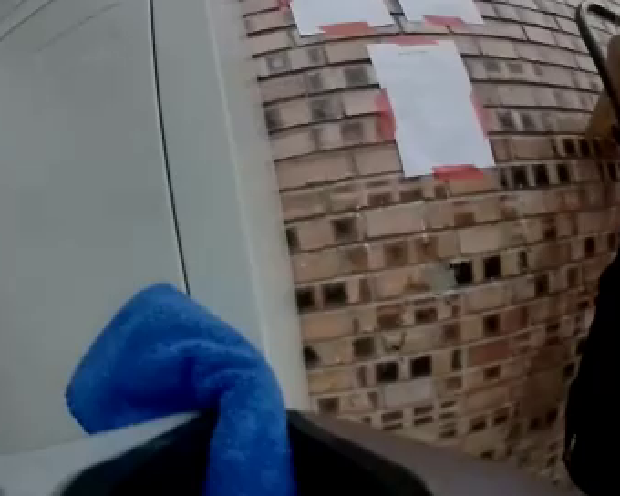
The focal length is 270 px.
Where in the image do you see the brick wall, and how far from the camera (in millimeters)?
(453, 230), 555 millimeters

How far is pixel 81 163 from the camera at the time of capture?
11.1 cm

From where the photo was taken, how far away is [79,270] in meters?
0.113

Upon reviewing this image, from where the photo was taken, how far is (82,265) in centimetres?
11.3

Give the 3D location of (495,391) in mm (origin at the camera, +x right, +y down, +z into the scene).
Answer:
(452, 320, 564)

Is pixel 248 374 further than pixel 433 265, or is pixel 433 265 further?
pixel 433 265

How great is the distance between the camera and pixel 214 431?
0.080 meters

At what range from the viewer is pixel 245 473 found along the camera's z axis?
0.071m

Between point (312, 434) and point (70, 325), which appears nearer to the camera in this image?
point (312, 434)

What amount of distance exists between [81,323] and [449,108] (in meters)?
0.701

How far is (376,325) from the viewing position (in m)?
0.549

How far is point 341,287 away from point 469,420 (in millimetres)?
461

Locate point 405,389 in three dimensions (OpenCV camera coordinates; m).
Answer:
(0.217, 0.299, 0.554)

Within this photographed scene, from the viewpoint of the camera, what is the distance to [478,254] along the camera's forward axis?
0.559 metres

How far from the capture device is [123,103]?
0.111 m

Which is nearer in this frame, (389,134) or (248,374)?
(248,374)

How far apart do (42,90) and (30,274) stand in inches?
4.56

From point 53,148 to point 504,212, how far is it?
0.720 metres
